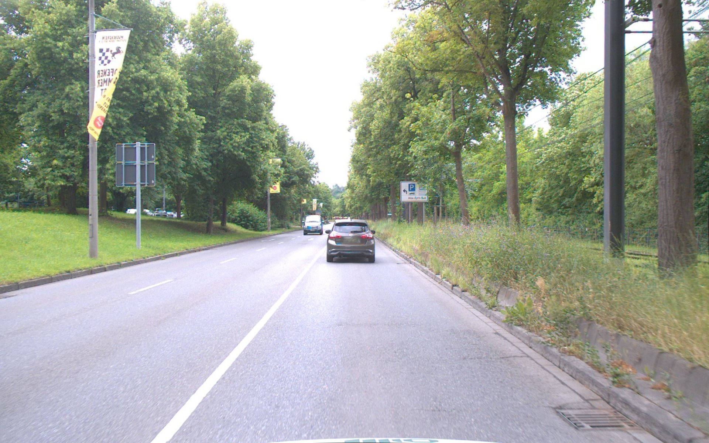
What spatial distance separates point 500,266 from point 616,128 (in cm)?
504

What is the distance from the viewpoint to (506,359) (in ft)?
22.2

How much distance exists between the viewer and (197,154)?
3742 centimetres

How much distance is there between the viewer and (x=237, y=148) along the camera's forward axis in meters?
42.4

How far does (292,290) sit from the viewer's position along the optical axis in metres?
12.9

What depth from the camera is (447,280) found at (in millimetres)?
14140

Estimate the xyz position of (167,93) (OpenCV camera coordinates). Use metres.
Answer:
(-10.83, -6.66, 33.47)

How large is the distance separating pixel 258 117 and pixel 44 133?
54.9 ft

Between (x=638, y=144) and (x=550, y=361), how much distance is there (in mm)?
37687

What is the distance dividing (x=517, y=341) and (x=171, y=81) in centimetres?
2967

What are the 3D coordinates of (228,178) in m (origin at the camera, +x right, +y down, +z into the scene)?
(-10.73, -3.04, 48.37)

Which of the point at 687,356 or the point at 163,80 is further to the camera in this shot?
the point at 163,80

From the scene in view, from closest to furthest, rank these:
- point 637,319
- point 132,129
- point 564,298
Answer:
point 637,319 < point 564,298 < point 132,129

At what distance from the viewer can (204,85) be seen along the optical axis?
4447 cm

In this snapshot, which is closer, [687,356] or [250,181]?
[687,356]

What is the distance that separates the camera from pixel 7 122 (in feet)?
141

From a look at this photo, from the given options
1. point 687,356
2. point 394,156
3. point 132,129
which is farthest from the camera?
point 394,156

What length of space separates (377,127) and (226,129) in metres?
12.5

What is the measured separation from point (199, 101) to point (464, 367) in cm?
4103

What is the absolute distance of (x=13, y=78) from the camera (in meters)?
35.3

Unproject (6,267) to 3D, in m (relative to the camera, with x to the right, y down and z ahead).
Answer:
(-9.21, 1.23, 15.52)

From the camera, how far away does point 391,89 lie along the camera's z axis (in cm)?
3755

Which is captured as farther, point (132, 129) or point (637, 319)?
point (132, 129)
